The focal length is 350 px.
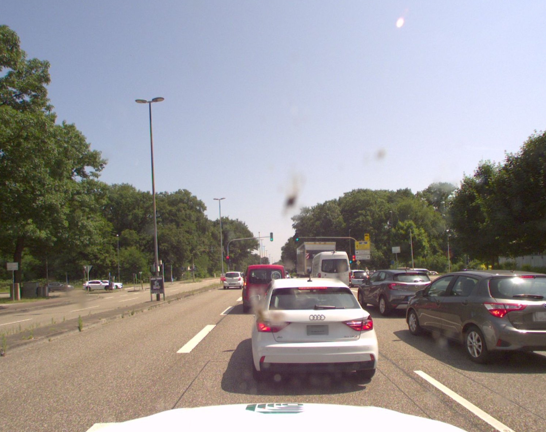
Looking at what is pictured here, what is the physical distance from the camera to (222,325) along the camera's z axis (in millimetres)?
9622

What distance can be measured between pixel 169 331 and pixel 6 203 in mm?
17844

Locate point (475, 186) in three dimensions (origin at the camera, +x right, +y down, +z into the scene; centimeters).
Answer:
(1381, -185, 2487)

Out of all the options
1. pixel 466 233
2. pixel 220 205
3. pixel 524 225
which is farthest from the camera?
pixel 220 205

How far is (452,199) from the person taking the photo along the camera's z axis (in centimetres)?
2598

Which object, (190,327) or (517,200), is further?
(517,200)

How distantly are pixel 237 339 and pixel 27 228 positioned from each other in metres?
27.3

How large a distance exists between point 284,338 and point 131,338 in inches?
201

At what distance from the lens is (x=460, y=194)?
25308 millimetres

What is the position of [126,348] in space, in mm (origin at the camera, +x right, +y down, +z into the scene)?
(-2981, 2655, 6834)

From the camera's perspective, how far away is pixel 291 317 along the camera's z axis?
4425 millimetres

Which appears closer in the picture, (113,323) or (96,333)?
(96,333)

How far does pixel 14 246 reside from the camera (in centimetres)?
3716

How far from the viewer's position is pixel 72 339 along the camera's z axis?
7761 mm

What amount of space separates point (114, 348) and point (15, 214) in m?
17.1

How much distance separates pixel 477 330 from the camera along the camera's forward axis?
5.48m

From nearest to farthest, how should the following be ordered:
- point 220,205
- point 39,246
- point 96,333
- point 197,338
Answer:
1. point 197,338
2. point 96,333
3. point 39,246
4. point 220,205

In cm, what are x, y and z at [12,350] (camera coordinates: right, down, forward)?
(-507, 257, 651)

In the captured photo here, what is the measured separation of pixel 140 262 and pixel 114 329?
69.9 metres

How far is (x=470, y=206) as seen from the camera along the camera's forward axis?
78.5 feet

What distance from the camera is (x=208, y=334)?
828cm

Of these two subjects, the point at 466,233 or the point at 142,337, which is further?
the point at 466,233

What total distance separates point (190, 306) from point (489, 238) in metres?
19.4
